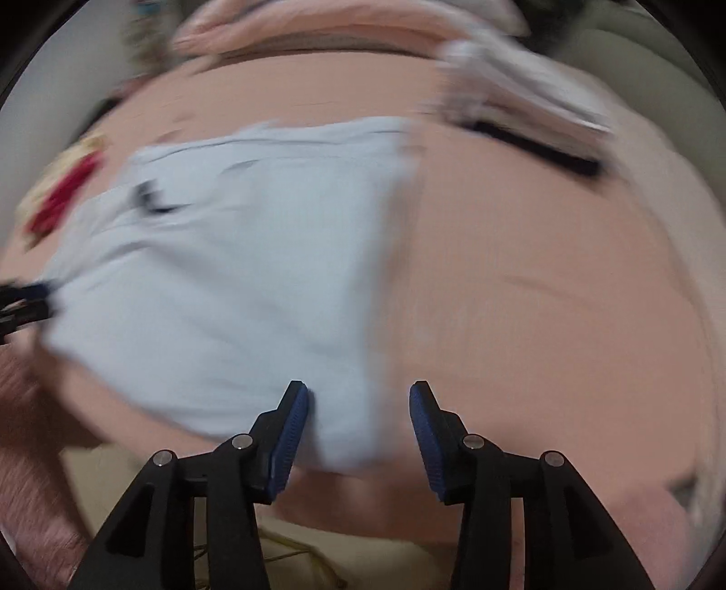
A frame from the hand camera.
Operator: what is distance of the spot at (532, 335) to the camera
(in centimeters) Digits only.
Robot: 14.0
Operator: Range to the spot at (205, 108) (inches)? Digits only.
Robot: 12.6
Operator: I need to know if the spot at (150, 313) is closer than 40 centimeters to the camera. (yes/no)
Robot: Yes.
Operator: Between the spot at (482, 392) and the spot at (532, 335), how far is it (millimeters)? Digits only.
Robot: 48
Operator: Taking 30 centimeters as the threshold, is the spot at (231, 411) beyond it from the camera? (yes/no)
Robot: No.
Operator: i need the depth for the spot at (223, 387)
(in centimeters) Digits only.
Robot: 12.5
